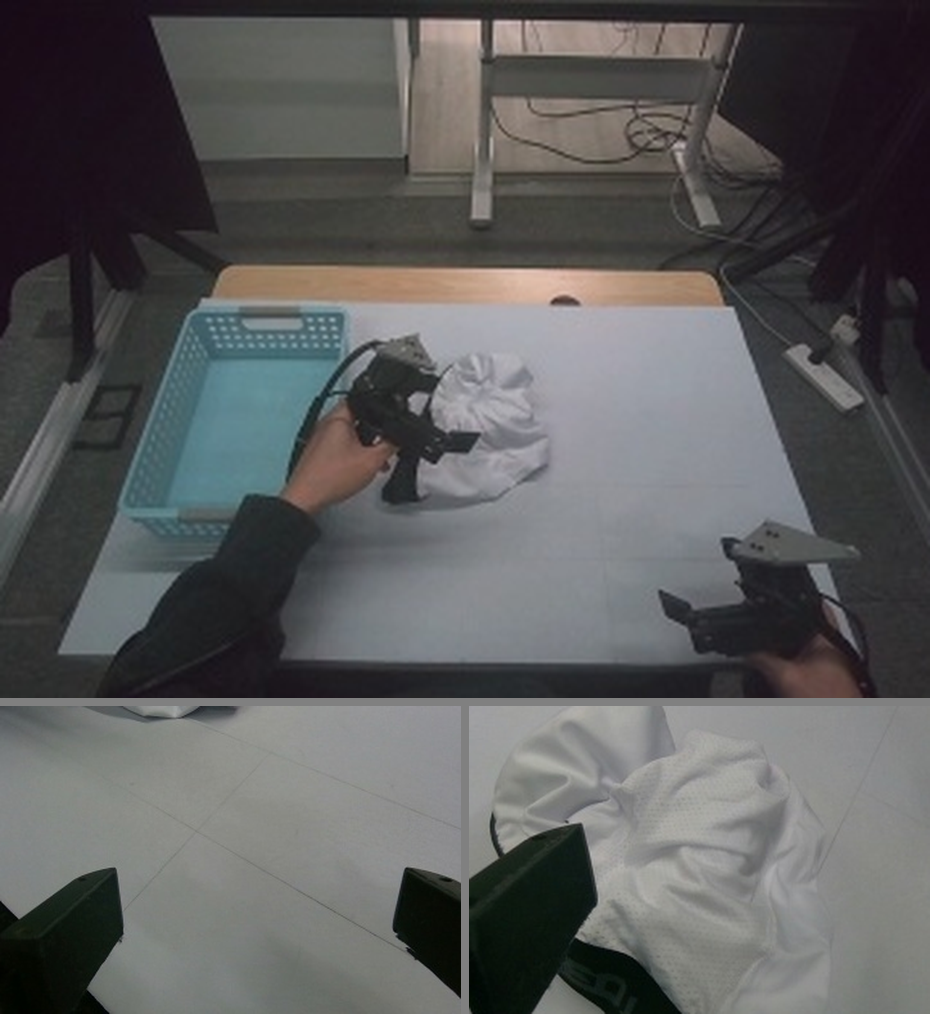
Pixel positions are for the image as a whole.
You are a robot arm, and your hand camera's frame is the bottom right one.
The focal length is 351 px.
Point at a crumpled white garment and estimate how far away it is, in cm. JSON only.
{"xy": [704, 876], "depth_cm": 14.8}
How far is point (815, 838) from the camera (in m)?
0.211
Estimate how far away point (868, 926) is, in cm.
21.5
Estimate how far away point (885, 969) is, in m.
0.203
